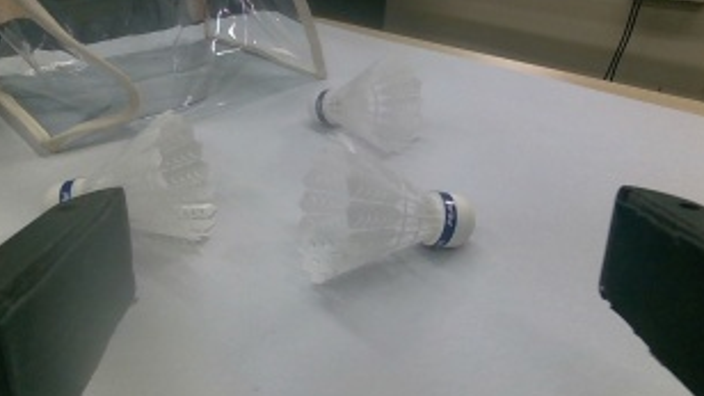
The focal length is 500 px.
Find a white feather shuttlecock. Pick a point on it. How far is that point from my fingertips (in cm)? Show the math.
Where the fingertips would meet: pixel (361, 200), depth: about 11.2 cm
White feather shuttlecock: pixel (371, 108), depth: about 33.3 cm
Forward = object depth - fingertip depth = 33.3 - 11.2 = 22.1 cm
Right of the fingertips: about 2.4 cm
Down from the fingertips: about -4.8 cm
Straight-line distance = sqrt(forward^2 + right^2 + down^2) = sqrt(22.1^2 + 2.4^2 + (-4.8)^2) = 22.7 cm
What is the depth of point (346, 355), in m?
0.183
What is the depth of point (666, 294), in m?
0.077
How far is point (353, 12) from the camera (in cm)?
137.4
